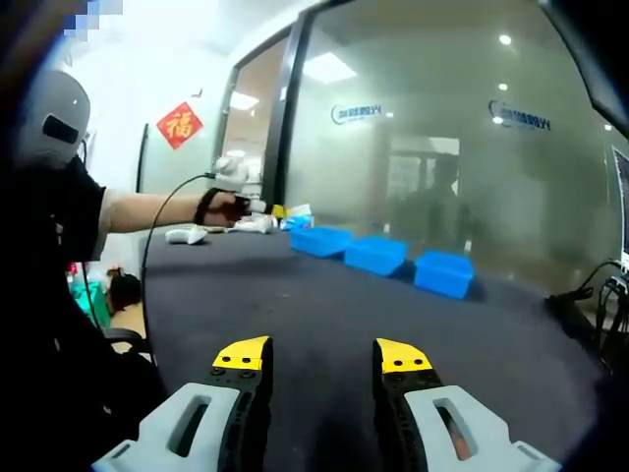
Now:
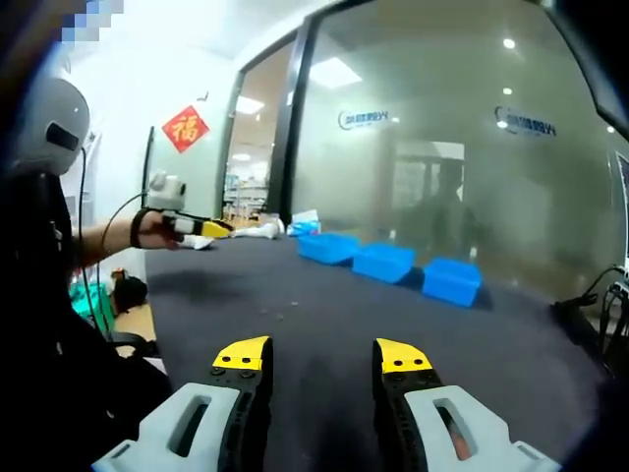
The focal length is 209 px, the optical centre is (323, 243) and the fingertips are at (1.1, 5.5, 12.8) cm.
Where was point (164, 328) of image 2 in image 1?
[161, 325]
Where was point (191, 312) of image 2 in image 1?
[187, 307]
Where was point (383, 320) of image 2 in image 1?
[377, 313]
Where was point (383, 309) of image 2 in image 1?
[376, 302]
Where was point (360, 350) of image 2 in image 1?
[356, 346]
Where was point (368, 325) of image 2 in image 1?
[361, 320]
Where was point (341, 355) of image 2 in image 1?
[337, 348]
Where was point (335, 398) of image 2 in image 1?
[334, 396]
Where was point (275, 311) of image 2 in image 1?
[267, 303]
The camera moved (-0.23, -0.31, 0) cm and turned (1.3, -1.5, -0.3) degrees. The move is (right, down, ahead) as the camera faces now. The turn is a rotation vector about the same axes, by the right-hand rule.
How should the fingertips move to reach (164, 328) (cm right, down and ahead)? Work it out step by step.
Same point in image 1: (161, 325)
Lens distortion: too large to triangulate
Estimated depth ≈ 18.2 cm
Right of the camera ≈ -19.3 cm
Down from the camera ≈ 10.4 cm
From the fingertips = (right, down, depth) − fingertips = (-19.3, 10.4, 18.2) − (1.1, 5.5, 12.8) = (-20.4, 4.9, 5.4) cm
Would the fingertips close on that exact spot? no
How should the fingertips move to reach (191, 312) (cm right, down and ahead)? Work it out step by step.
Same point in image 1: (187, 307)
Lens distortion: too large to triangulate
Estimated depth ≈ 23.3 cm
Right of the camera ≈ -18.2 cm
Down from the camera ≈ 9.5 cm
From the fingertips = (right, down, depth) − fingertips = (-18.2, 9.5, 23.3) − (1.1, 5.5, 12.8) = (-19.3, 4.0, 10.5) cm
Would the fingertips close on that exact spot? no
